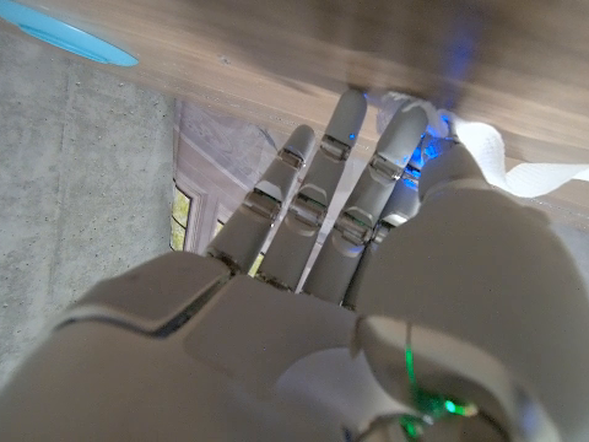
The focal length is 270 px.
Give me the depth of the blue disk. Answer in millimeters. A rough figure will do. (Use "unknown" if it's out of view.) about 234 mm
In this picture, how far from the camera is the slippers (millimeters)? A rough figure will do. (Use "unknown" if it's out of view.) unknown
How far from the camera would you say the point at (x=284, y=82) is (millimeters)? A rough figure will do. about 165 mm
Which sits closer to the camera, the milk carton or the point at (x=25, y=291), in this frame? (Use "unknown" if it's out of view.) unknown
